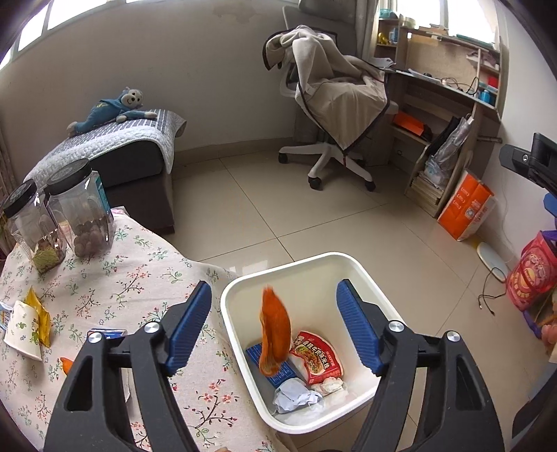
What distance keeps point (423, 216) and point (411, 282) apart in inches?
19.81

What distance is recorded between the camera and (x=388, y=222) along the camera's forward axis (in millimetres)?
874

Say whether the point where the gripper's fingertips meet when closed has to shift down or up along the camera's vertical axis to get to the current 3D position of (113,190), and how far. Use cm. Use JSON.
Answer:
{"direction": "up", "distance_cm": 15.4}

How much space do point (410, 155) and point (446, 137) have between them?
581mm

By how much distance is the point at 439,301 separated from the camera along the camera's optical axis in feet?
1.852

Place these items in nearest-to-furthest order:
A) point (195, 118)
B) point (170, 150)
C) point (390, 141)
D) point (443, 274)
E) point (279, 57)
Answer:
point (170, 150)
point (443, 274)
point (279, 57)
point (195, 118)
point (390, 141)

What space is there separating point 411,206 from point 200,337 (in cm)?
117.5

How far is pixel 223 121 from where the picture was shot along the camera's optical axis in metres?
1.104

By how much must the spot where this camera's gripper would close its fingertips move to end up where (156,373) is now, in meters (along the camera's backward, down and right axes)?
(0.083, 0.009, -0.036)

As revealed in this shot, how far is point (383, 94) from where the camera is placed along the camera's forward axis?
744 millimetres

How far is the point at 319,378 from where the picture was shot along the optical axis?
36.1 centimetres

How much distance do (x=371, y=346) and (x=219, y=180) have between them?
3.410 feet

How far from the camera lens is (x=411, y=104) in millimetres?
1047

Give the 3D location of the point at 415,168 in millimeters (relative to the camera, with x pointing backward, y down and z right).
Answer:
(-982, -347, 788)

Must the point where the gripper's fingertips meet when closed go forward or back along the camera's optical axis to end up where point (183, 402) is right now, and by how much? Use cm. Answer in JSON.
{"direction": "forward", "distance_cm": 2.9}

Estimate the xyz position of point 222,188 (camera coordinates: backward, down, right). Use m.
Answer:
(-0.961, -0.191, -0.237)

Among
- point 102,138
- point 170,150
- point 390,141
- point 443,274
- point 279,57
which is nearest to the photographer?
point 102,138

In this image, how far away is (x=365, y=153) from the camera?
4.263 ft

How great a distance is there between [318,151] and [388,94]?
52.2 centimetres

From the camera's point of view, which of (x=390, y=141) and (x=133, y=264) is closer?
(x=133, y=264)

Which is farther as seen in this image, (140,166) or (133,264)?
(140,166)

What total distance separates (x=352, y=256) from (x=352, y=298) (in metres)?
0.662

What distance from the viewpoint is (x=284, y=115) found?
124.8 centimetres

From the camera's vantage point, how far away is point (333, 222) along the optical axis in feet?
2.761

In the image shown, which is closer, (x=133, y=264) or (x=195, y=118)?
(x=133, y=264)

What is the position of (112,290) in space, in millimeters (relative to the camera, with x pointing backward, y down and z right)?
(-248, 92, -245)

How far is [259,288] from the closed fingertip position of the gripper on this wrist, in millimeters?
184
